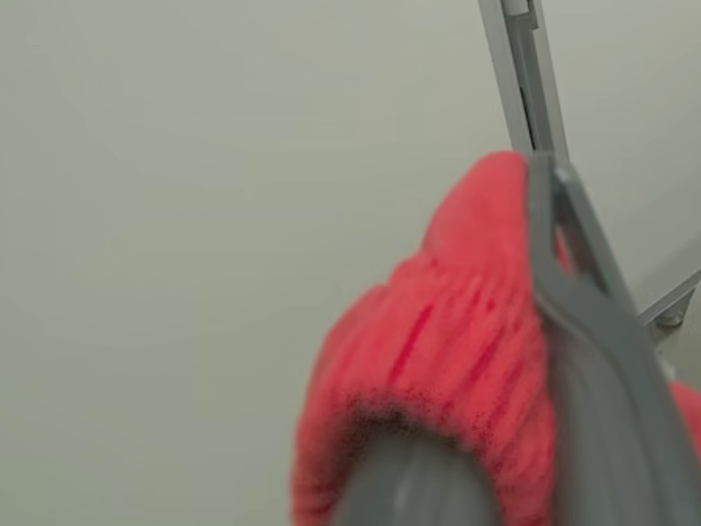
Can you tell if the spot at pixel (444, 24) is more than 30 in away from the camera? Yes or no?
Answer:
no
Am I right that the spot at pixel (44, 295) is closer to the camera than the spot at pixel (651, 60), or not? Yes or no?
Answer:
yes
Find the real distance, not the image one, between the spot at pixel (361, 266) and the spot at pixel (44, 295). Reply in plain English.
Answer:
The straight-line distance between the spot at pixel (361, 266) and the spot at pixel (44, 295) is 9.3 in.
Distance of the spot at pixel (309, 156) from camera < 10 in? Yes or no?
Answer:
no
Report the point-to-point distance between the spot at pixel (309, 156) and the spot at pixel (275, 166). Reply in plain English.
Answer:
The distance separating the spot at pixel (309, 156) and the spot at pixel (275, 166) is roughly 1.1 in.
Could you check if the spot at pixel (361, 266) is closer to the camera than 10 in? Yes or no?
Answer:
no
